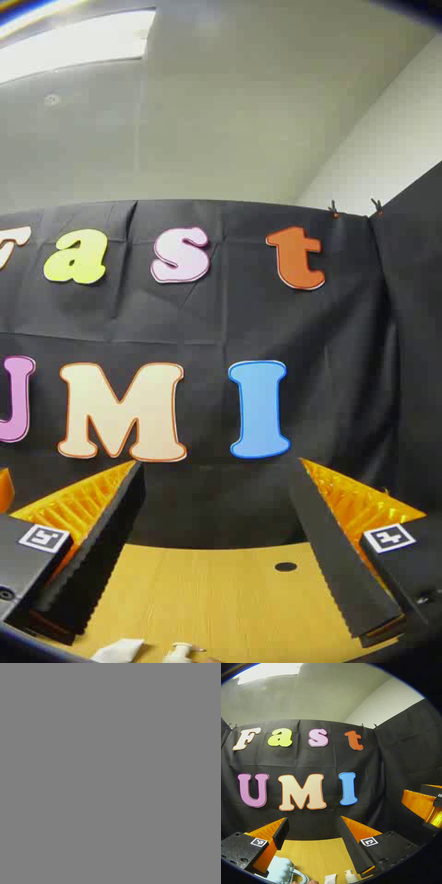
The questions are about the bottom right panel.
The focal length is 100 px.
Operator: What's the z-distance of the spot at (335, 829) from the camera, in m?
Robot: 0.670 m
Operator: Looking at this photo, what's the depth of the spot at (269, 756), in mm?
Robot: 684 mm
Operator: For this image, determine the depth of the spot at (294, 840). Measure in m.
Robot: 0.567 m
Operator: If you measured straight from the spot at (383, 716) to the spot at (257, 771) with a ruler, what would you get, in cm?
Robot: 193.5 cm
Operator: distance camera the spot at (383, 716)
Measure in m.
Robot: 1.218 m
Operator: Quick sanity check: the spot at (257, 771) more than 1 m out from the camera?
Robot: no
